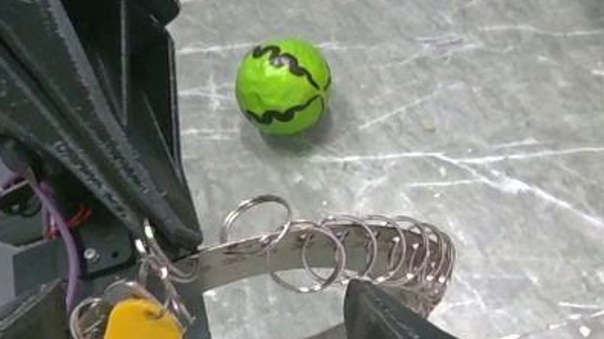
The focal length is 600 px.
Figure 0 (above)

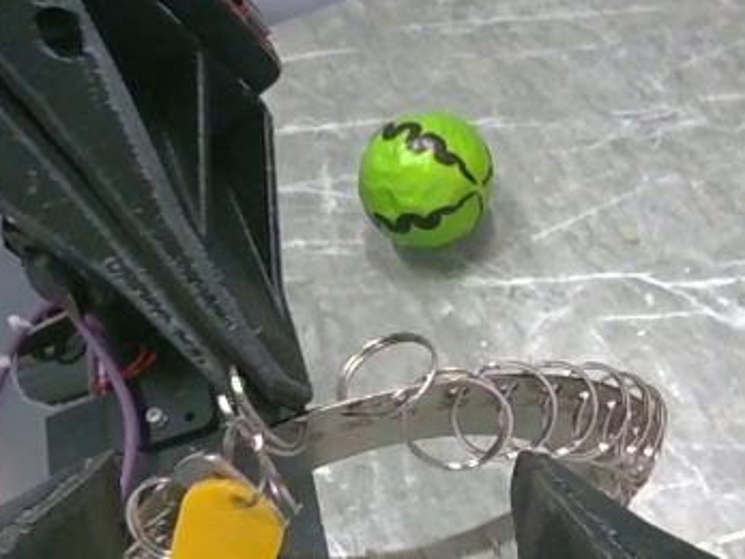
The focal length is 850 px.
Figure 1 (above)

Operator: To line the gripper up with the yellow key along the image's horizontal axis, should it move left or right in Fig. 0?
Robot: left
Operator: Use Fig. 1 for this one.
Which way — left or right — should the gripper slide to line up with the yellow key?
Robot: left
